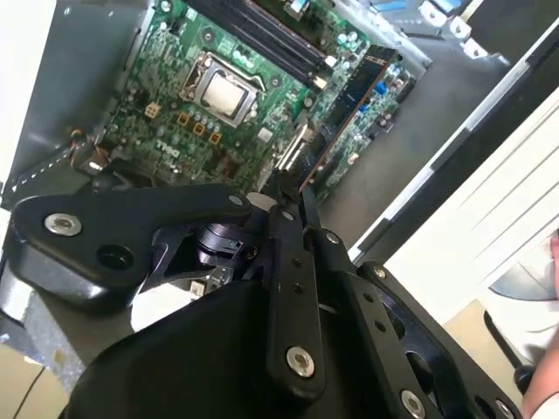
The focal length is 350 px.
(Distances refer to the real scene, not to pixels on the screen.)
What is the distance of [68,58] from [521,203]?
50.0cm

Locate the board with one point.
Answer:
(157, 95)

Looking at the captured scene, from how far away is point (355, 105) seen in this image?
0.457 feet

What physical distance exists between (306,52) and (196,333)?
12.27 inches

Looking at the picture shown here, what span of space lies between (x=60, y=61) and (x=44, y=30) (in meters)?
0.03

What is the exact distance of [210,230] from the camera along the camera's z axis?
4.05 inches

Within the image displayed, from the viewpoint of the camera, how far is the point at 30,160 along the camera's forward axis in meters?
0.25

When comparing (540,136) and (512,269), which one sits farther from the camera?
(512,269)

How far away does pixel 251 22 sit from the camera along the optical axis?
0.31 metres

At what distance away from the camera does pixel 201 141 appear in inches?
14.70

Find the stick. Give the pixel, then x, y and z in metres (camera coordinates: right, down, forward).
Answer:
(344,113), at (0.028, -0.040, 0.144)

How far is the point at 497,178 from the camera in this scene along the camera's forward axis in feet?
1.35

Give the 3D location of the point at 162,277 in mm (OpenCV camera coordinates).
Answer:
(-31, 18, 92)

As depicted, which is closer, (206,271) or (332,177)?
(206,271)

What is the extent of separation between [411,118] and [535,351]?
32.39 inches

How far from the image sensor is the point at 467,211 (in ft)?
1.42

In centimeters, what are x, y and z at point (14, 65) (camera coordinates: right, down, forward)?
(-15.6, -8.5, 20.2)

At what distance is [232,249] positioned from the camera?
10.9cm

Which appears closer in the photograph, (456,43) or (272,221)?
(272,221)
